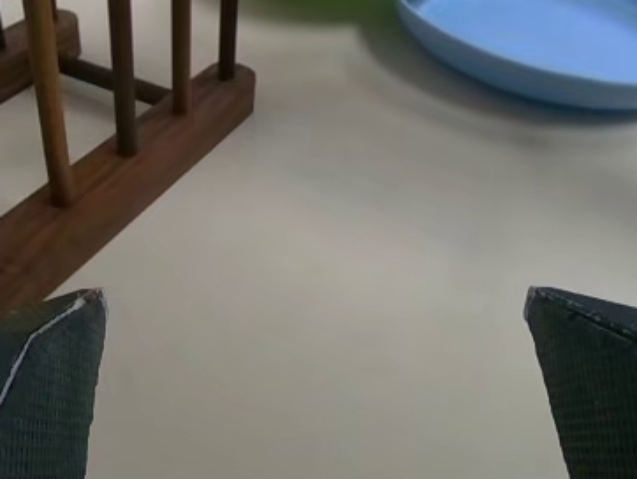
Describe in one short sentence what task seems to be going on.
The gripper seems to be about to put a plate into a wooden dish rack.
Report the depth value at the surface at (435, 41). Use a full sentence.
In this image, the depth of the surface at (435, 41) is roughly 365 mm.
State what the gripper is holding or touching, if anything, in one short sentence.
The gripper is open and holding nothing.
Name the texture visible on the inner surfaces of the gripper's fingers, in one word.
Ridged
